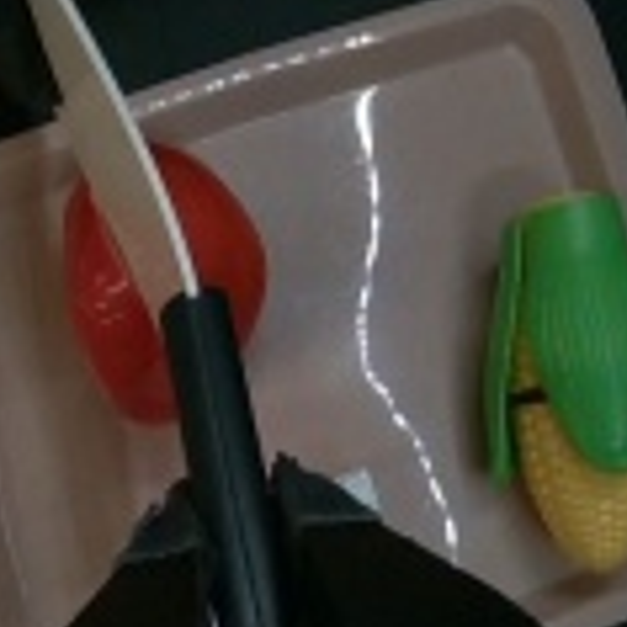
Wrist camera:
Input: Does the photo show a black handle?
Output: Yep.
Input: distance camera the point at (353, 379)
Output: About 9.7 in.
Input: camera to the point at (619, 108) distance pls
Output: About 10.3 in.
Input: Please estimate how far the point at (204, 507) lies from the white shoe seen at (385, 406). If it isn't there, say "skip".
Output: skip
